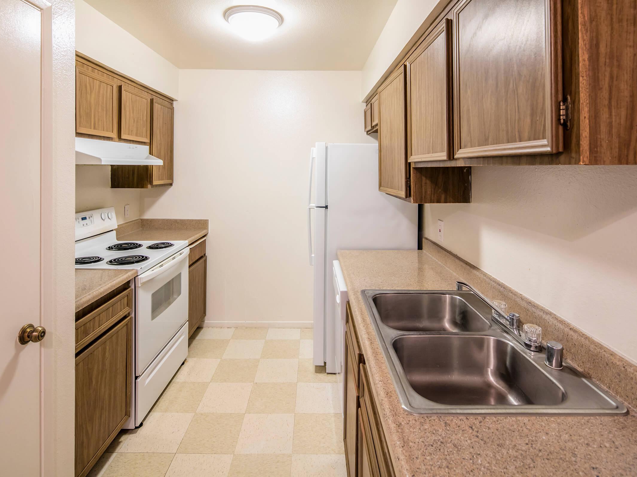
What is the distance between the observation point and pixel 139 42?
9.36 ft

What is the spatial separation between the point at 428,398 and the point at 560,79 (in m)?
0.92

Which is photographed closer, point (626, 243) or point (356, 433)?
point (626, 243)

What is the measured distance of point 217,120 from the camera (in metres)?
3.65

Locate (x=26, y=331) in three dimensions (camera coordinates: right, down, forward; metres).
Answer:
(-0.88, 0.28, 1.22)

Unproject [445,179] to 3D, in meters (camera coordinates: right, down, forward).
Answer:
(0.64, -0.30, 2.03)

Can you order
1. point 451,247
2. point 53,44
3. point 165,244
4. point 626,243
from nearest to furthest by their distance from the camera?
point 626,243 < point 53,44 < point 451,247 < point 165,244

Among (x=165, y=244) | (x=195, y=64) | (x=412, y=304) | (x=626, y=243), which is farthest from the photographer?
(x=195, y=64)

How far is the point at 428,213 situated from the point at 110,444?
2.29 m

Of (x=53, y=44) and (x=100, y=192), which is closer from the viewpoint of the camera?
(x=53, y=44)

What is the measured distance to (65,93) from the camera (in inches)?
53.2

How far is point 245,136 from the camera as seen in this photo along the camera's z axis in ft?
12.1

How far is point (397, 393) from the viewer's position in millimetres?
949

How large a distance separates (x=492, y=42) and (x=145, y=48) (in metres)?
2.72

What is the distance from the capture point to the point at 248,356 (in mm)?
3203

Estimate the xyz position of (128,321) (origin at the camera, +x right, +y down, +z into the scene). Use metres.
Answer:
(-0.97, 0.43, 2.06)

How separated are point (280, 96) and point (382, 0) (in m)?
1.60

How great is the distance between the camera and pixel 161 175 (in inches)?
133

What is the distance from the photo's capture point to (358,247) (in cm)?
281

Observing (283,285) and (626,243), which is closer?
(626,243)

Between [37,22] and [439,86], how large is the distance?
134 cm

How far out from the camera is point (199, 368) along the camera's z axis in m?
2.96

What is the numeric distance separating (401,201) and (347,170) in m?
0.43
